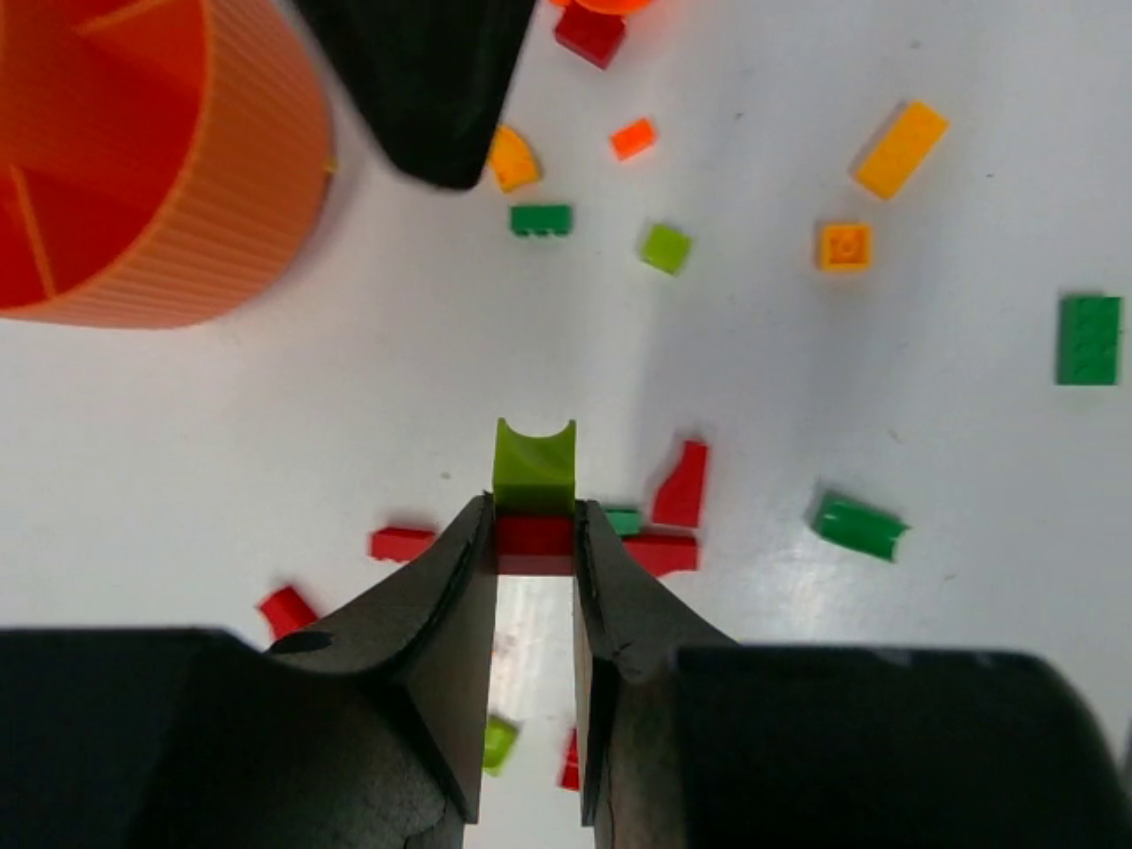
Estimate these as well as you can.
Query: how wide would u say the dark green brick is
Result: About 1.8 cm
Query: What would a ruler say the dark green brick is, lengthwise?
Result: About 3.2 cm
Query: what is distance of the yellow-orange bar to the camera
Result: About 25.0 cm
